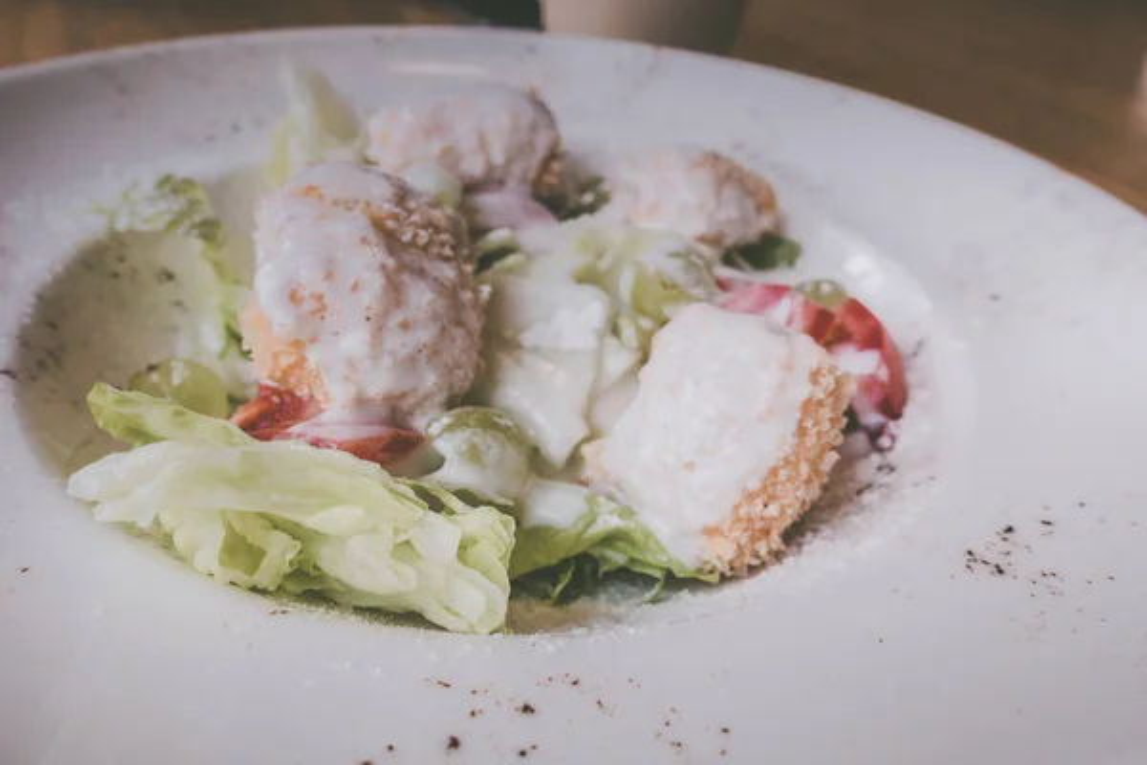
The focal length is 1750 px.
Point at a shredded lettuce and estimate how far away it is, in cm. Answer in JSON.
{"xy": [299, 515], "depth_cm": 30.2}
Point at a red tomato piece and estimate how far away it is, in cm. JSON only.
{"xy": [339, 437], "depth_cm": 32.8}
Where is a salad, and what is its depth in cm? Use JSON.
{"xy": [488, 368], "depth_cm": 36.3}
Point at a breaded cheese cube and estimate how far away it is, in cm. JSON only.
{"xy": [725, 437], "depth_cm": 33.1}
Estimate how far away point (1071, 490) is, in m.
0.326
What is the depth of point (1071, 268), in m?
0.382
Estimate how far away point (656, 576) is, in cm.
33.6
